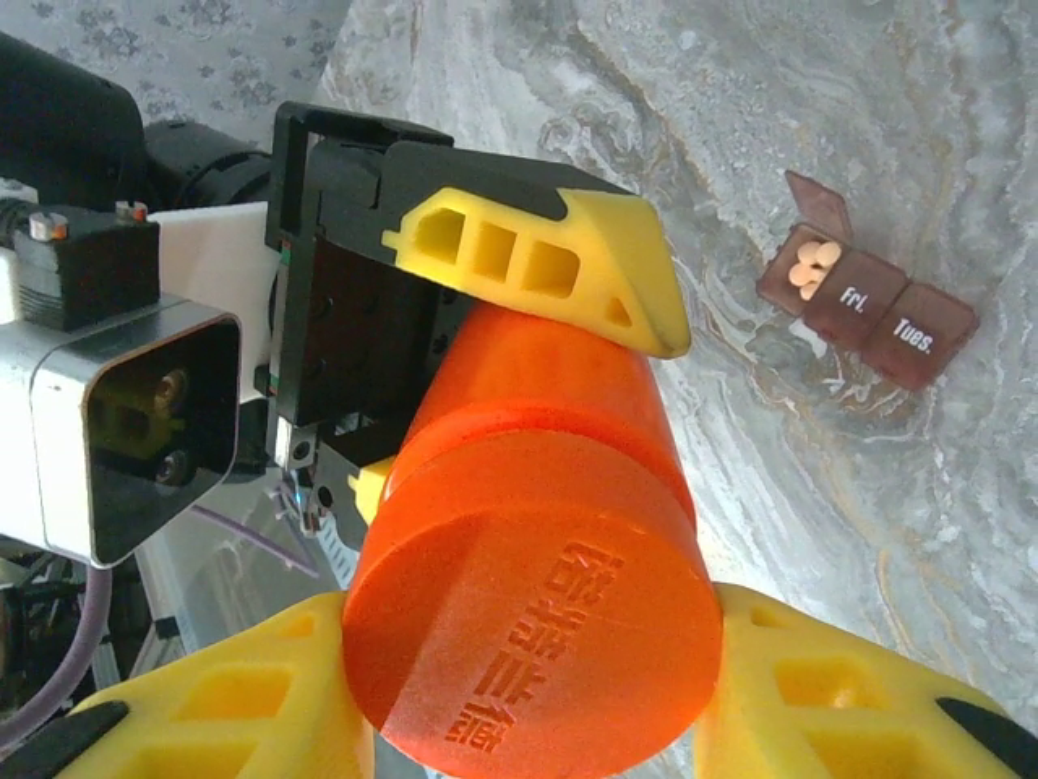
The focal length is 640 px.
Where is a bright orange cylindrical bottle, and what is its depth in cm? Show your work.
Pixel: (531, 617)
Opposite edges: (380, 510), (720, 614)
Span in pixels = √((720 − 380)² + (614 − 510)²) = 356 px
Actual span ≈ 4.5 cm
Distance from the camera = focal length × actual span ÷ span in pixels = 640 × 4.5 ÷ 356 = 8.1 cm
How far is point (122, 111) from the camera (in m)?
0.182
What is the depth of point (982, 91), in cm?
26.0
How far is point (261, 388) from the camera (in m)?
0.170
